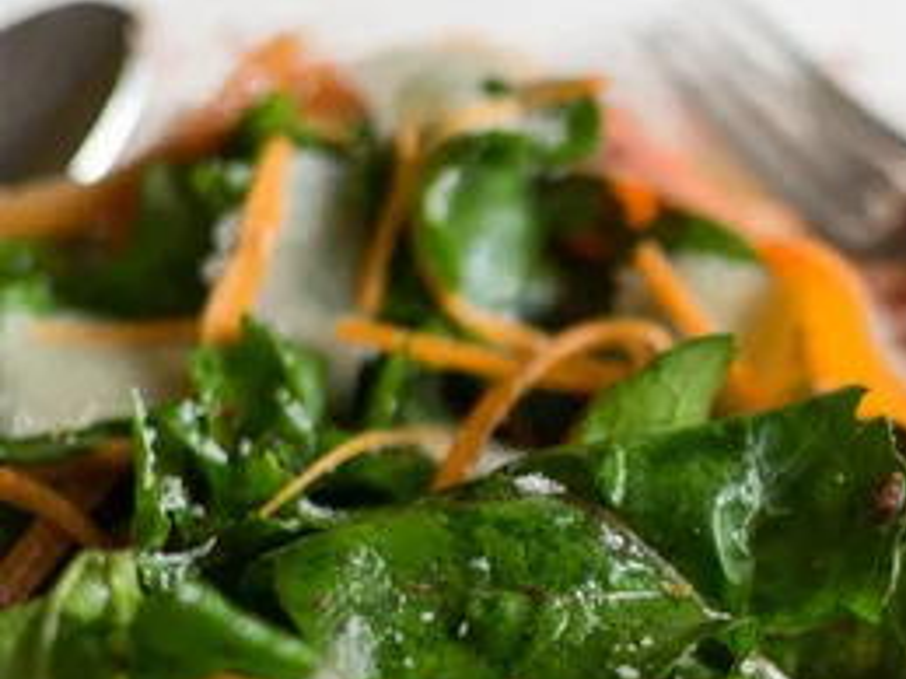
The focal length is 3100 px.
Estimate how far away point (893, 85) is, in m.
0.46
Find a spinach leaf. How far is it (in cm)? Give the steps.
Position in the image: (487, 610)
Endpoints: (257, 579), (711, 628)
Span in the image = √((711 − 257)² + (628 − 579)²) = 457 px
Real span ≈ 4.6 cm
Distance = focal length × real span / span in the image = 3100 × 4.6 / 457 = 31.2 cm
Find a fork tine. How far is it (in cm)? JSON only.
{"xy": [827, 85], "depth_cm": 45.3}
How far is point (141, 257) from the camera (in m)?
0.38
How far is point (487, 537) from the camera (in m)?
0.32
